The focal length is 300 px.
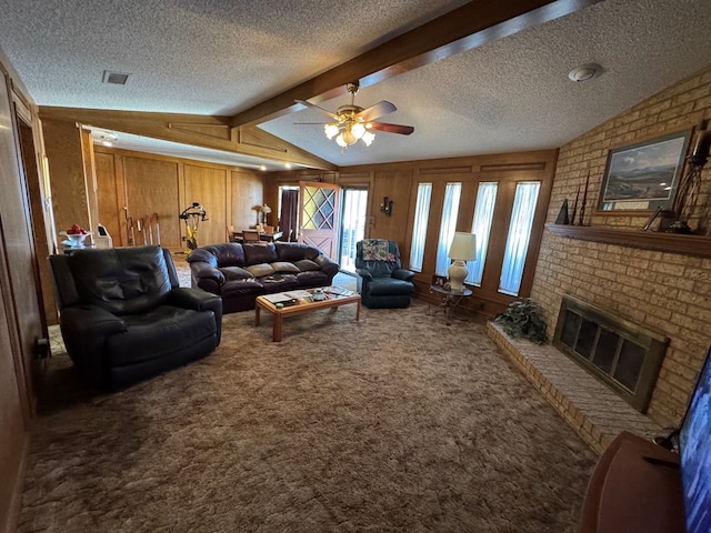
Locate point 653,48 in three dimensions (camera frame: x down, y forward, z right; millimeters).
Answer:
(-1385, 1902, 1892)

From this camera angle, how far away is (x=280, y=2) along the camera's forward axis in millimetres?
1787

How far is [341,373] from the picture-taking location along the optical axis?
267 cm

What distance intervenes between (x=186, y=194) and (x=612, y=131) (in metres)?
7.86

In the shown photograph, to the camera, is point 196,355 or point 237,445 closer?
point 237,445

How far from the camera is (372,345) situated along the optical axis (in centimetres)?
325

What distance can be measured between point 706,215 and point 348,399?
2708 millimetres

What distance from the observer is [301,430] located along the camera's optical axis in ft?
6.47

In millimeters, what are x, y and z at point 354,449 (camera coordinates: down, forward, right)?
(1127, 1850, -3)

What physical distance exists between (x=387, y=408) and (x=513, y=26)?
261 centimetres

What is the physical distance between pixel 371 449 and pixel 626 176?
3001 mm

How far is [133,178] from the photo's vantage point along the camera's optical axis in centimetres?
650

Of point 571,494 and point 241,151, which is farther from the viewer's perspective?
point 241,151

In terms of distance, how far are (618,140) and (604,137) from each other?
0.20 m

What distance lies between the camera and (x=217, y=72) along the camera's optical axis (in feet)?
9.05

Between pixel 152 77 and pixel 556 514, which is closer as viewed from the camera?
pixel 556 514

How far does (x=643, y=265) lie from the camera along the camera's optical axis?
90.2 inches

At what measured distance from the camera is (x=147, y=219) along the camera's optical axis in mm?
6730

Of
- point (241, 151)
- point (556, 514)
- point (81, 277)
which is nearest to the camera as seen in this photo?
point (556, 514)

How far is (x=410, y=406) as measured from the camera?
7.51ft

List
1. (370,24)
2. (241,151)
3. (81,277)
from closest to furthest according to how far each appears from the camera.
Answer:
(370,24)
(81,277)
(241,151)

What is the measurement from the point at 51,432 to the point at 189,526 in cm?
118

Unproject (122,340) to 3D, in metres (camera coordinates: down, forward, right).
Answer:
(0.53, 2.14, -1.66)
